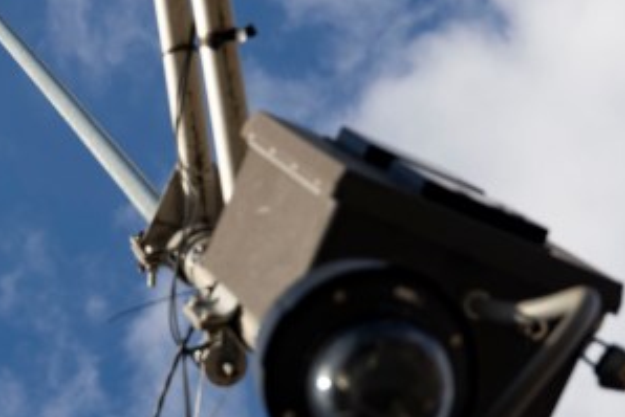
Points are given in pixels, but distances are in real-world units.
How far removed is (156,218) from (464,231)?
1860 millimetres

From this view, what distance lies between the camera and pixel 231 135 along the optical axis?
394 cm

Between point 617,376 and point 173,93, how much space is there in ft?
6.75

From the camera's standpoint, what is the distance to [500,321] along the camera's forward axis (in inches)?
98.8

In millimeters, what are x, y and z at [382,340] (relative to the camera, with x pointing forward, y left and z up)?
(2171, -114, -215)

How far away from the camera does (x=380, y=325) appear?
2.18 m

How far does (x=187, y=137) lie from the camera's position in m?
4.32

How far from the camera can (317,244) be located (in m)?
2.68

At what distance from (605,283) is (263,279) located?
0.73 m

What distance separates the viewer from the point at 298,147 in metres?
2.90

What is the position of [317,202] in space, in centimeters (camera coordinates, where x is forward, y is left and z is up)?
(272, -1, 1)

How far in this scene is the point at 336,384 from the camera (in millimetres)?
2183

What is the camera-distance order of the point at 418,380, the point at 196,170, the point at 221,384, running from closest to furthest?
the point at 418,380 < the point at 221,384 < the point at 196,170

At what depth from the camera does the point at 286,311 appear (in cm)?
221

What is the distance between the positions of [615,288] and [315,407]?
961 mm

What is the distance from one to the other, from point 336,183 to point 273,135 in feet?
1.41

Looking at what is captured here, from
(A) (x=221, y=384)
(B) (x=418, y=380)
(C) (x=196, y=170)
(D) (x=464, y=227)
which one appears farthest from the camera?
(C) (x=196, y=170)

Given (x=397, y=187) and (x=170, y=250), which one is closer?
(x=397, y=187)

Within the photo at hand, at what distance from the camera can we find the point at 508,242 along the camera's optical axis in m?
2.72

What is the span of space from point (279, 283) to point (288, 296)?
63 cm

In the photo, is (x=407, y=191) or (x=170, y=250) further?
(x=170, y=250)

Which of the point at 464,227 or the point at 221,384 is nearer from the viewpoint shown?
the point at 464,227

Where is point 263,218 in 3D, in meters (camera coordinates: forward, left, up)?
(2.99, 0.11, -0.02)
